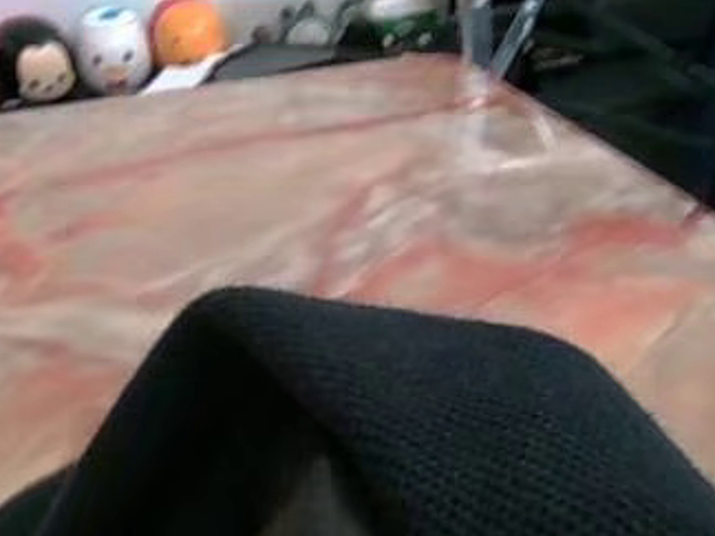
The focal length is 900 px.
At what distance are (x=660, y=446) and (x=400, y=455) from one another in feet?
0.07

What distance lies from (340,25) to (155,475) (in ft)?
4.27

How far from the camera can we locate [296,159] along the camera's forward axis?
0.56 metres

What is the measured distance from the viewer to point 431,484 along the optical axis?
0.06 meters

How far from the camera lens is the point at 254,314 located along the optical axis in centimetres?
9.3

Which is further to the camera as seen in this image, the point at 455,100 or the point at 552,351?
the point at 455,100

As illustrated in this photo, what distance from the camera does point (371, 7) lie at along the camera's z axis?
4.369 feet

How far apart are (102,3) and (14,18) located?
4.71 inches

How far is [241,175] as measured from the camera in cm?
54.4

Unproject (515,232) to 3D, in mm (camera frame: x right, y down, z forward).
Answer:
(79, -17, 452)

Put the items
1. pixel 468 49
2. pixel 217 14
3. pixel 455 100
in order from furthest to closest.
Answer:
pixel 217 14, pixel 468 49, pixel 455 100

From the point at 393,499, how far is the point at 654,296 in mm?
348

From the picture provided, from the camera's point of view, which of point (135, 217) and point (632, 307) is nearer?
point (632, 307)

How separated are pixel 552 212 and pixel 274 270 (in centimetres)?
15.0

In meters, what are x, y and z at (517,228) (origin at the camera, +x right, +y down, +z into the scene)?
(0.081, -0.019, 0.457)

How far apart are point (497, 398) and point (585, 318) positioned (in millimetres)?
309

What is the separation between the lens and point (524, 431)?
7.1cm

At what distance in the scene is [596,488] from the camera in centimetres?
6.4

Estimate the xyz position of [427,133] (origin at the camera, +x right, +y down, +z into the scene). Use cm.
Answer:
(4.6, -8.6, 59.1)

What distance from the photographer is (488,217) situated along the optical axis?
1.541ft

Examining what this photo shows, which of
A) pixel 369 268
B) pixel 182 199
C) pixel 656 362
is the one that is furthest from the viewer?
pixel 182 199

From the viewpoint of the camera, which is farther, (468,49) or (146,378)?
(468,49)

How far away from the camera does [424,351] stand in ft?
0.28
